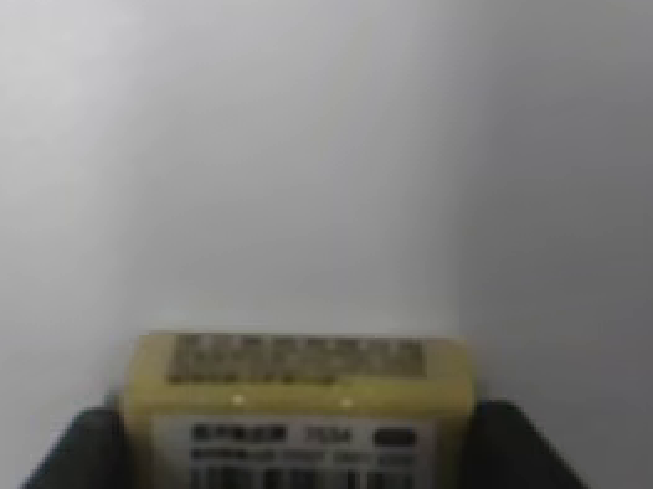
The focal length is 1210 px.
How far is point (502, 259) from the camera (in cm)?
11.5
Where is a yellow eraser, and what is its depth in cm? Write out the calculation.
Location: (294, 457)
Opposite edges: (133, 455), (458, 463)
Span in the image = sqrt((458 - 133)^2 + (463 - 455)^2) = 325 px
Actual span: about 2.9 cm
Depth = focal length * actual span / span in the image = 1210 * 2.9 / 325 = 10.8 cm
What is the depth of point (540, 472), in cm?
10.2
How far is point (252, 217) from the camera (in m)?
0.114
